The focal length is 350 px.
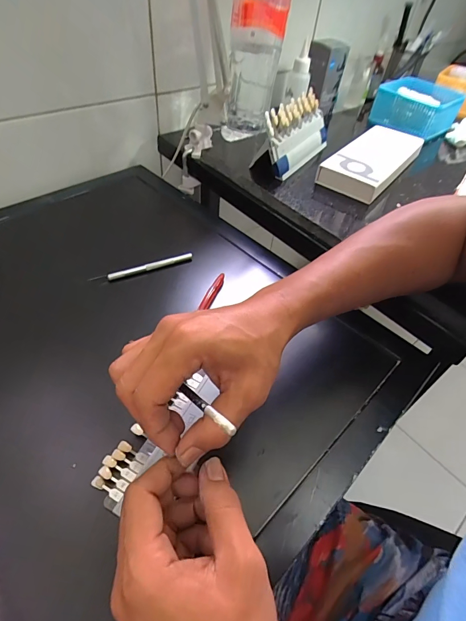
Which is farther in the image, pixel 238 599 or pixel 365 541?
pixel 365 541

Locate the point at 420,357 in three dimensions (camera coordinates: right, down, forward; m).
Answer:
(0.215, 0.054, 0.397)

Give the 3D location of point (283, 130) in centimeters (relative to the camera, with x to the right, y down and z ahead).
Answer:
(7.2, -25.8, 49.7)

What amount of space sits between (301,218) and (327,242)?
5.1 centimetres

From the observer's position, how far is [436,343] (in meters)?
0.39

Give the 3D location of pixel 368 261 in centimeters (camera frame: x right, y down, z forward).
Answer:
(12.2, -4.4, 31.1)

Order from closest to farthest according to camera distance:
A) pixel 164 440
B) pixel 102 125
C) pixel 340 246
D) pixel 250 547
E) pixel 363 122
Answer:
pixel 250 547, pixel 164 440, pixel 340 246, pixel 102 125, pixel 363 122

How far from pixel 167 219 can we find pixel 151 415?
39.2cm

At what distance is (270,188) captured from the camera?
499mm

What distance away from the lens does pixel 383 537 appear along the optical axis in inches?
16.10

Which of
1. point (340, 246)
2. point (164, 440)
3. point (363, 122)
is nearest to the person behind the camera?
point (164, 440)

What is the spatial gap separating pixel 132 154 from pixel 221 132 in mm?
172

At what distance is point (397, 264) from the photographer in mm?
321

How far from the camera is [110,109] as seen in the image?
0.59 meters

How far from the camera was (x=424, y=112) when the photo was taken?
62.6cm

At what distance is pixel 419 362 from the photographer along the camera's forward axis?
393 millimetres

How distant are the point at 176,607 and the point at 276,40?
0.69 m

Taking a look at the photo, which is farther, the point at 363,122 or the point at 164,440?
the point at 363,122

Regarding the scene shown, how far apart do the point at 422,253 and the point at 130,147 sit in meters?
0.55

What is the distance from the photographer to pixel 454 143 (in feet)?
2.09

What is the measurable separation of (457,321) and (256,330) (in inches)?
9.72

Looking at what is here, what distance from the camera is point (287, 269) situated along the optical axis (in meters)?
0.50

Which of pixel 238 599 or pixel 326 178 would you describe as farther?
pixel 326 178
